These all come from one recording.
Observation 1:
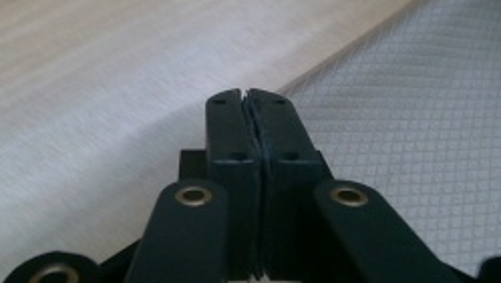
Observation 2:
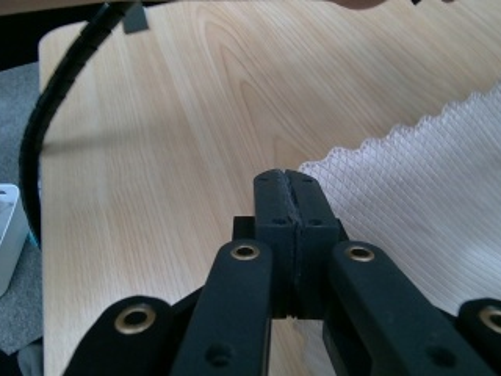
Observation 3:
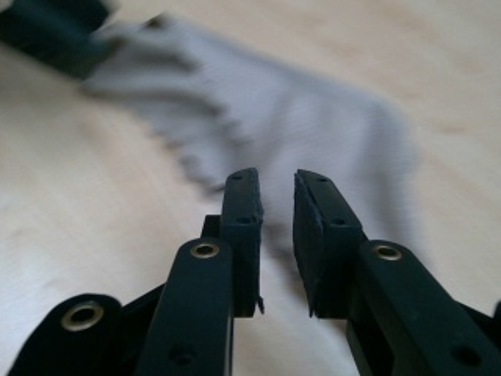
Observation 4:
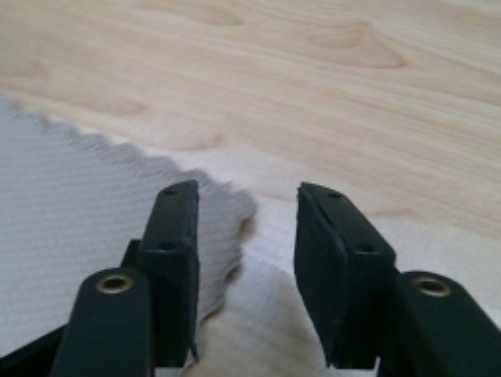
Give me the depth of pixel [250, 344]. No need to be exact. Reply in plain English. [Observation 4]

I'd estimate 11 centimeters.

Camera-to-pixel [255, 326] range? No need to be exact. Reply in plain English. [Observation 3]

14 centimeters or so.

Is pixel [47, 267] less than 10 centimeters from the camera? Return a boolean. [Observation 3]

False

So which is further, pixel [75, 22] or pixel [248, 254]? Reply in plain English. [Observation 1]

That would be pixel [75, 22].

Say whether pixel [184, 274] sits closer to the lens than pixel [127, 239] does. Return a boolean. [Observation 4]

True

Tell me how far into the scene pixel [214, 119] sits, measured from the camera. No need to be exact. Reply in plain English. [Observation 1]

About 9 centimeters from the camera.

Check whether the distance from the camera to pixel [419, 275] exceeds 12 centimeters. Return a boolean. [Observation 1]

False

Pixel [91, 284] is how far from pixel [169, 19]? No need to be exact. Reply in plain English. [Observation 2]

24 centimeters or so.

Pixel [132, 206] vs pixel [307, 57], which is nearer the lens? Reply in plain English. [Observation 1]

It looks like pixel [132, 206] is nearer.

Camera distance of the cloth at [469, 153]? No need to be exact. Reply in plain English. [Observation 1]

Its depth is about 12 centimeters.

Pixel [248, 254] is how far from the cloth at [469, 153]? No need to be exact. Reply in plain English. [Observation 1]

Somewhere around 7 centimeters.

